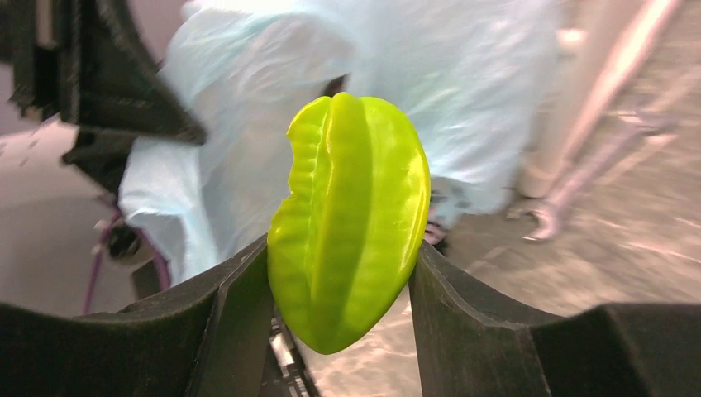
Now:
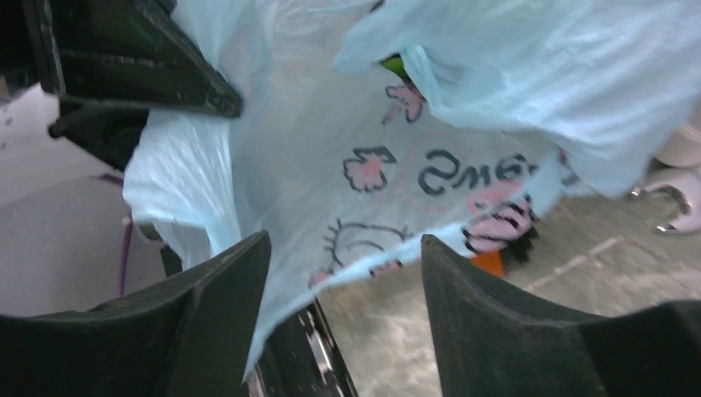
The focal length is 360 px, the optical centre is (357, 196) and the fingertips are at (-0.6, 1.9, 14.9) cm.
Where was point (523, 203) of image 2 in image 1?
[438, 221]
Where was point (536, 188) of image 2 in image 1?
[447, 211]
